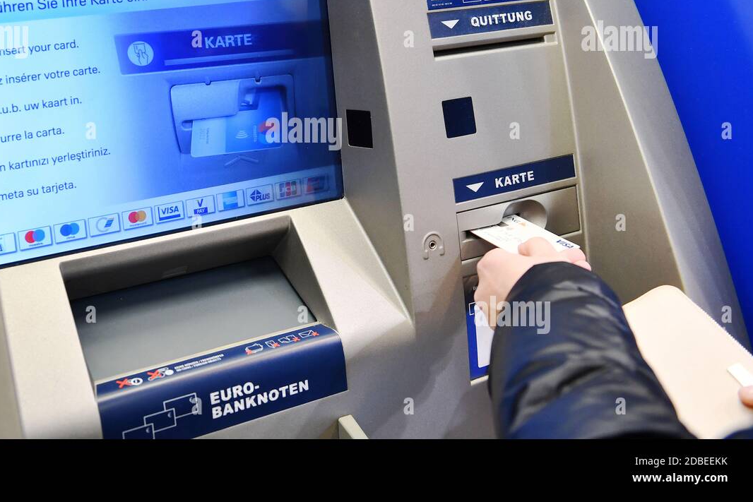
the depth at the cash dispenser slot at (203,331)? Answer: Around 623 mm.
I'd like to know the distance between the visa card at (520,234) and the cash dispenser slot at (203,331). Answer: Around 222 mm.
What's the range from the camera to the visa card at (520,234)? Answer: Around 660 mm.
